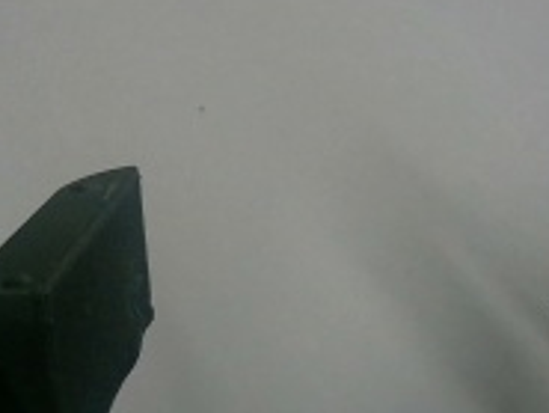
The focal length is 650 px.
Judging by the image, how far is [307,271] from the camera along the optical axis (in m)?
0.16

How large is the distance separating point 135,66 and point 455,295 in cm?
12.7

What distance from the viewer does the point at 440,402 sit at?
0.14m

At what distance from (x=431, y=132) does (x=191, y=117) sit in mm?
72

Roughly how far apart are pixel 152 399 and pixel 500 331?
0.284 ft

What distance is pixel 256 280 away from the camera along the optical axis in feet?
0.55

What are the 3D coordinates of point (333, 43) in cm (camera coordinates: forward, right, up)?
(19.1, 1.8, 4.8)

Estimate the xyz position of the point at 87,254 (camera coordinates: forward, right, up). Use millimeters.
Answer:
(82, -23, -6)

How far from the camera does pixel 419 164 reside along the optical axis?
0.17m

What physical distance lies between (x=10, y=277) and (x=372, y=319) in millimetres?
97

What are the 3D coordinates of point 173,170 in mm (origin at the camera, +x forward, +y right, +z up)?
(191, -29, 10)

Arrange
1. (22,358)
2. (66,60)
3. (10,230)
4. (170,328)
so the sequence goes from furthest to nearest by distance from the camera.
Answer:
1. (66,60)
2. (10,230)
3. (170,328)
4. (22,358)

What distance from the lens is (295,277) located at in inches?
6.46

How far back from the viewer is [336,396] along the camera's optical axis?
14.8cm

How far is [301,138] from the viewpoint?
7.13 inches

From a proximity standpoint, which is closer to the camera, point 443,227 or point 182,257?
point 443,227

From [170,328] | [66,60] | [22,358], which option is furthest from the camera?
[66,60]

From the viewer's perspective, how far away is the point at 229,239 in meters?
0.17

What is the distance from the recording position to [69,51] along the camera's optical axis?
226 mm

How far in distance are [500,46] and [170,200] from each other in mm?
101

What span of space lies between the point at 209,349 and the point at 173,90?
0.274ft

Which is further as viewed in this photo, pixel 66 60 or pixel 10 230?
pixel 66 60

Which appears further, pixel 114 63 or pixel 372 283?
pixel 114 63
